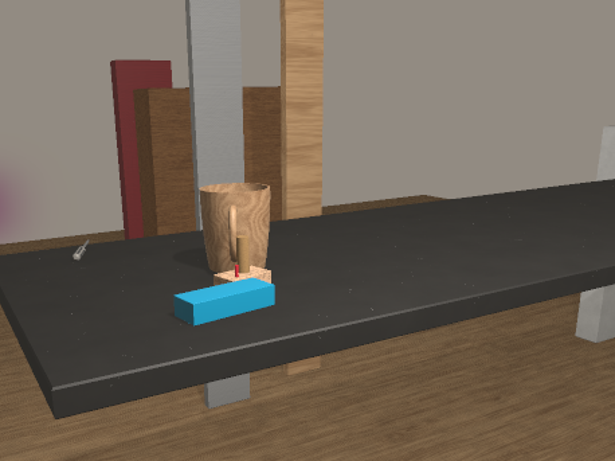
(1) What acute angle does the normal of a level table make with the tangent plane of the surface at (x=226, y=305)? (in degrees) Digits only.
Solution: 0
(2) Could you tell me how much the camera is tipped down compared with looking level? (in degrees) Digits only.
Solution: 12
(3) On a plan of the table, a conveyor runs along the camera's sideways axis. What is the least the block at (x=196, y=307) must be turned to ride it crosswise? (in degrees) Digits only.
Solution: 48
